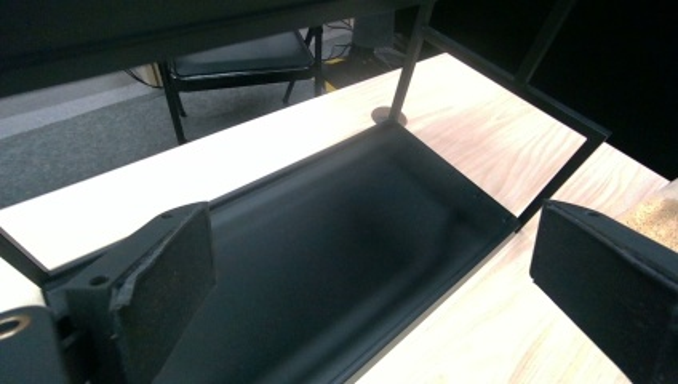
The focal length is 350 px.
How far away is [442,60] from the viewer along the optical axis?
0.602 meters

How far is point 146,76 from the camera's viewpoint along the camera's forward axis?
1512mm

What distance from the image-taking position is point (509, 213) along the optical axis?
37.2cm

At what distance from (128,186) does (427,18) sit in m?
0.337

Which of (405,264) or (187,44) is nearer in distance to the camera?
(187,44)

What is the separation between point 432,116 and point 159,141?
3.658 feet

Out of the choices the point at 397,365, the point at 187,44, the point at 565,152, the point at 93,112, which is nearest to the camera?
the point at 187,44

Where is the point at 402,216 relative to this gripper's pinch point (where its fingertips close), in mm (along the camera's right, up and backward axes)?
(54, -17, -238)

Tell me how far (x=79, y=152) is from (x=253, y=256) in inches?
48.20

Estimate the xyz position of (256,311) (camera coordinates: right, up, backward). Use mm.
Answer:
(-66, -94, -275)

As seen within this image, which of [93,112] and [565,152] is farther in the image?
[93,112]

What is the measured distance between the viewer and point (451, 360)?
286 millimetres

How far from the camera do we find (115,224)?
12.18 inches

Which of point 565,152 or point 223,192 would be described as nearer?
point 223,192

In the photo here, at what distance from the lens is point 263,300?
28.1 cm

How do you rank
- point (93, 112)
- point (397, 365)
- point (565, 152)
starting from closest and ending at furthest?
1. point (397, 365)
2. point (565, 152)
3. point (93, 112)

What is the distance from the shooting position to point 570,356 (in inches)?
11.76

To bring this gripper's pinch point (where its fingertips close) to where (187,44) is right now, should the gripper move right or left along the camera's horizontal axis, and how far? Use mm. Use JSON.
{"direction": "left", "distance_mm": 101}

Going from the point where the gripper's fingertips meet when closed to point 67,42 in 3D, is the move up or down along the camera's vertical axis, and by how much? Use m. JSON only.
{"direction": "up", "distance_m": 0.082}

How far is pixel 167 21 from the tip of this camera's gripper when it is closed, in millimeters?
168

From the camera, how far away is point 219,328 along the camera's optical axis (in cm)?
26.3

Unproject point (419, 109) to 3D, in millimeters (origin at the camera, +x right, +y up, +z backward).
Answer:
(114, 118, -493)

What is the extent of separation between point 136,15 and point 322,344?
0.806 ft

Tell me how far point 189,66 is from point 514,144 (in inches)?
31.64

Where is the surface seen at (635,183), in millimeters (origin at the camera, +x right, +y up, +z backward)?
(383, 12, -445)

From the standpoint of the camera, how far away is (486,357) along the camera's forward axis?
0.291 meters

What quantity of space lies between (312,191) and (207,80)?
0.695m
